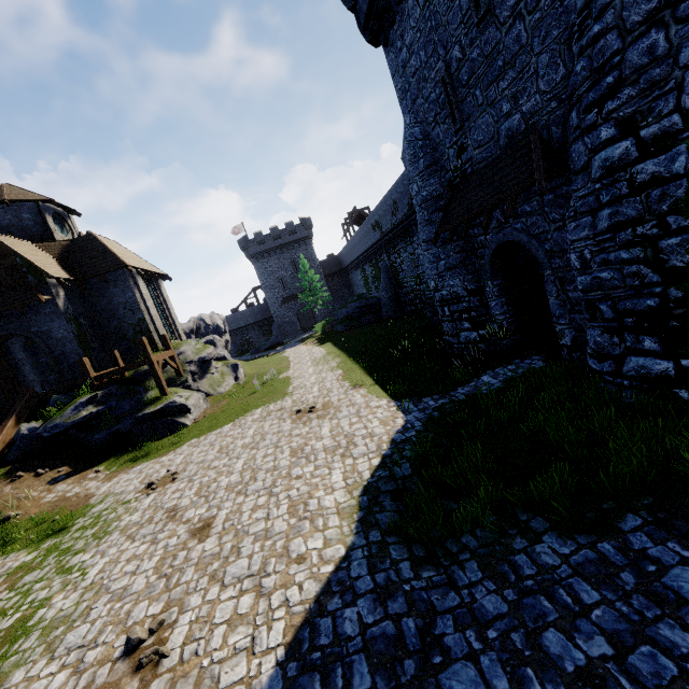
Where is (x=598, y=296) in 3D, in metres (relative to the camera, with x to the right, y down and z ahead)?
(5.65, -1.07, 7.68)

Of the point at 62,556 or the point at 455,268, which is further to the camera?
the point at 455,268

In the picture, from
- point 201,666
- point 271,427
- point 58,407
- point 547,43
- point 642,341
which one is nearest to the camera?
point 201,666

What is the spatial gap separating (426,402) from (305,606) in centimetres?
717

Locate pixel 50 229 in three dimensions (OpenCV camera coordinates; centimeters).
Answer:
(-1926, -750, 2253)

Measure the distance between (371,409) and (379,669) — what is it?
7.68 m

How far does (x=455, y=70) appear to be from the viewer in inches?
421

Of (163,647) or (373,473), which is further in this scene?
(373,473)

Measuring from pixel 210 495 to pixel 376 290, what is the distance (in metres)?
36.6

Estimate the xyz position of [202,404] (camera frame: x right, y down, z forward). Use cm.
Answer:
(-809, 341, 1969)

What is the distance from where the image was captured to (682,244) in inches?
232

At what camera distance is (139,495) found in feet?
35.3

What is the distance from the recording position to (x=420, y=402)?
36.5ft

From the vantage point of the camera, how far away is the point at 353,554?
5.55 meters

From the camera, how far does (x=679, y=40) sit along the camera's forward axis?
17.9 feet

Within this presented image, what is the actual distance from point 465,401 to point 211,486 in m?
7.69

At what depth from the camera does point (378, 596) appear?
184 inches

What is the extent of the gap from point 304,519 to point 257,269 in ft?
170

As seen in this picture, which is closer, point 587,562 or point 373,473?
point 587,562

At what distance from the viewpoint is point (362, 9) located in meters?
14.0

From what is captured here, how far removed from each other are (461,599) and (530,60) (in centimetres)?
1104

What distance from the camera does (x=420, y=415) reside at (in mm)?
10156

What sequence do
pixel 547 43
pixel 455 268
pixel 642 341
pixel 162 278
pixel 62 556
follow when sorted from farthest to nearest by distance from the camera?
pixel 162 278
pixel 455 268
pixel 62 556
pixel 547 43
pixel 642 341
